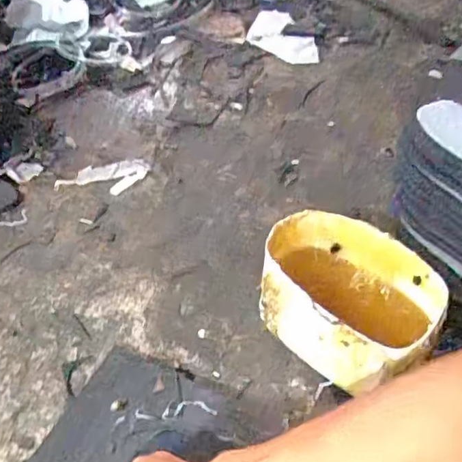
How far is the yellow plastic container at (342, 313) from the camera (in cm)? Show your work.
Endpoints: (267, 237), (427, 356)
Real size ≈ 22.1 cm
Size in pixels = √((427 - 267)² + (356 - 237)²) = 199 px
Focal length ≈ 550 px
Distance = focal length × real size / size in pixels = 550 × 22.1 / 199 = 61.1 cm
